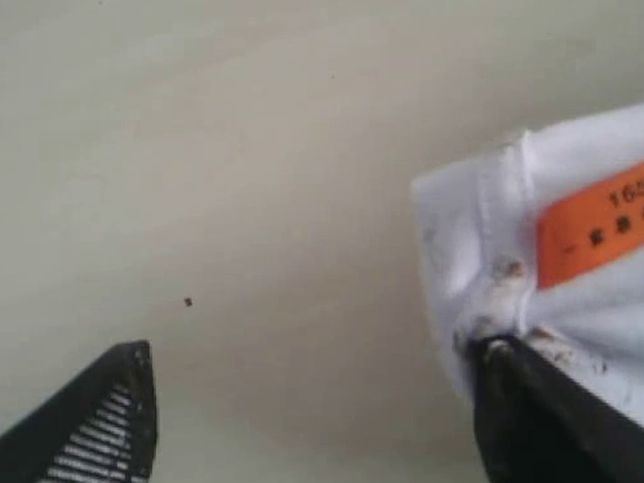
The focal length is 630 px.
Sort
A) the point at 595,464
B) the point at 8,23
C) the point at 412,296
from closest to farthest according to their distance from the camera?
the point at 595,464 → the point at 412,296 → the point at 8,23

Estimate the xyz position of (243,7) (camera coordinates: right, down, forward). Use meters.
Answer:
(-0.032, -0.095, 0.254)

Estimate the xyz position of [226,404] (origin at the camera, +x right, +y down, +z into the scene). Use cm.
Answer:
(-3.3, 5.7, 22.4)

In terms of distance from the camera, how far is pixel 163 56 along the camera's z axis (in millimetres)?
260

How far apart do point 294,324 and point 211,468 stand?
5.6 cm

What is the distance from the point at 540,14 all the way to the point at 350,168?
8.4cm

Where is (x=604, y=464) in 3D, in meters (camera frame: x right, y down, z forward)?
(0.032, 0.026, 0.076)

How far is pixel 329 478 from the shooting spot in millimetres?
209

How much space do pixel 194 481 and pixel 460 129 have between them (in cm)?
15.1

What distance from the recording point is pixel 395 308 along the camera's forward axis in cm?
21.4

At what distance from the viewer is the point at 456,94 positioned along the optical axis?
223 mm

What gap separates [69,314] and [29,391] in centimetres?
3.3

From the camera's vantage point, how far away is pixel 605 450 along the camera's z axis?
7.9cm

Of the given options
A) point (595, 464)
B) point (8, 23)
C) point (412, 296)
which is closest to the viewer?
point (595, 464)

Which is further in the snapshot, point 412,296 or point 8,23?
point 8,23

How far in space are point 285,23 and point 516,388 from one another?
188 millimetres

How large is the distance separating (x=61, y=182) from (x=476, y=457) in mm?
190

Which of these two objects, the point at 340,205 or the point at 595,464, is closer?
the point at 595,464

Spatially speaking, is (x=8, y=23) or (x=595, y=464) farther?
(x=8, y=23)

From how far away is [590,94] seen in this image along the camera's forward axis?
21.1 cm

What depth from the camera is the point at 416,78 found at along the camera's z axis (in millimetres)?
228

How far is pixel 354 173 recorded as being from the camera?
228 millimetres

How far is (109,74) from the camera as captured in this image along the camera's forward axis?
0.871ft
